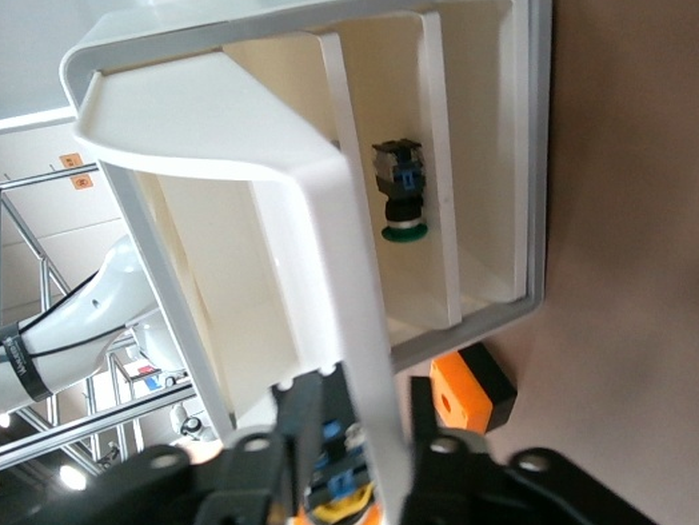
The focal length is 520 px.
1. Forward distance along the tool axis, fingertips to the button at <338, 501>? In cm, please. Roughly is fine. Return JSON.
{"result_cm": 1}
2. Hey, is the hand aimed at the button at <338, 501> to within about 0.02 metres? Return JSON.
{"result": false}
